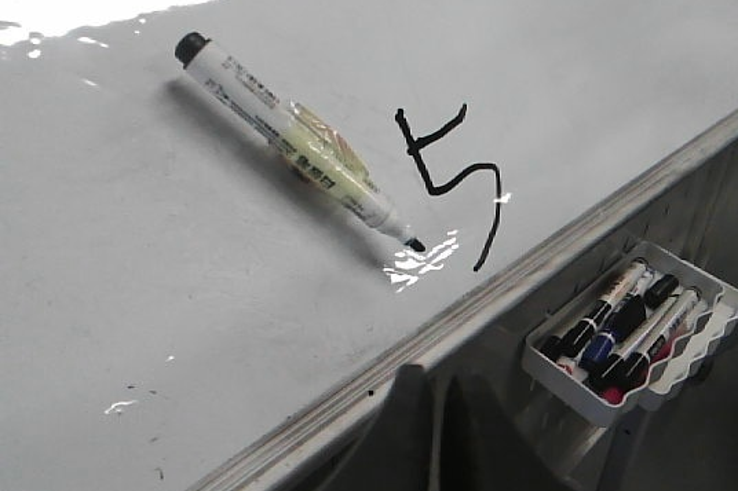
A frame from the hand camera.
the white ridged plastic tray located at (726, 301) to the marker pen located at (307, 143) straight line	478mm
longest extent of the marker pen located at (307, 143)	111mm
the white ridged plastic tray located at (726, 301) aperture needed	118mm
